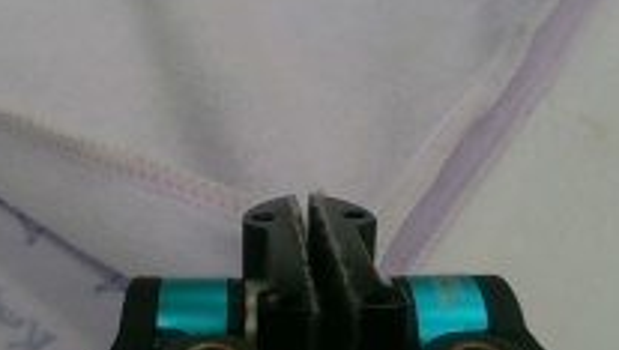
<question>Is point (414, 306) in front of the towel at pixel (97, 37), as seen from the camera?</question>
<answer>yes</answer>
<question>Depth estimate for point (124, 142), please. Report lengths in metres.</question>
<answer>about 0.186 metres</answer>
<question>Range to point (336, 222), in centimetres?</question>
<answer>about 10.0 centimetres</answer>
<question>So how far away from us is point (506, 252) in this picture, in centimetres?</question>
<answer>about 16.8 centimetres</answer>
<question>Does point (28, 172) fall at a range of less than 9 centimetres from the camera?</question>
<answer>no</answer>
